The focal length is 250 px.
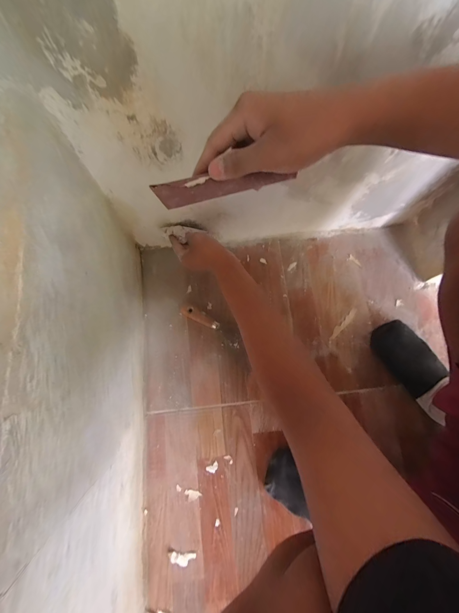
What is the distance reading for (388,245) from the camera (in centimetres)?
58.4

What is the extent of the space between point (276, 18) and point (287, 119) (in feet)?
0.356

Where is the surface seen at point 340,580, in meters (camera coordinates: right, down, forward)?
(0.070, 0.171, 0.155)

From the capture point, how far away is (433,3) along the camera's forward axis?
0.212m

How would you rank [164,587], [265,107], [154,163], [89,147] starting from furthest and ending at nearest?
1. [164,587]
2. [154,163]
3. [89,147]
4. [265,107]

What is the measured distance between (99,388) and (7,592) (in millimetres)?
181

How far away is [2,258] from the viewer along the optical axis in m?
0.213

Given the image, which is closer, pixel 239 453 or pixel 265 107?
pixel 265 107

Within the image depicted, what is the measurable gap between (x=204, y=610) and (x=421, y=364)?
0.604 m

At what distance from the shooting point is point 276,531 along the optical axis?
0.457 m

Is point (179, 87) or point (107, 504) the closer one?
point (179, 87)

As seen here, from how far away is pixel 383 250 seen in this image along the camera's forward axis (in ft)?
1.911

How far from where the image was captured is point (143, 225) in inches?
19.59

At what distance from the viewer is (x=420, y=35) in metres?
0.232

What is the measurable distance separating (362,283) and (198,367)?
41.6cm

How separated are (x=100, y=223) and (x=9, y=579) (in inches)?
14.91

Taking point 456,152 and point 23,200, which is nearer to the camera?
point 456,152

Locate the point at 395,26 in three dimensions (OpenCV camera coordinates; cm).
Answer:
(15.1, -25.3, 22.4)

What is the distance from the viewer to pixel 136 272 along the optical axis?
0.532 meters

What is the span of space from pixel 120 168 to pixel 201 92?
157mm

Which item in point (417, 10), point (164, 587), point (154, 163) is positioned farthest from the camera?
point (164, 587)

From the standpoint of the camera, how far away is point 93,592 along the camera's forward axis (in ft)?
0.902

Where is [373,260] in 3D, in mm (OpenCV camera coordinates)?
(338, -108, 581)
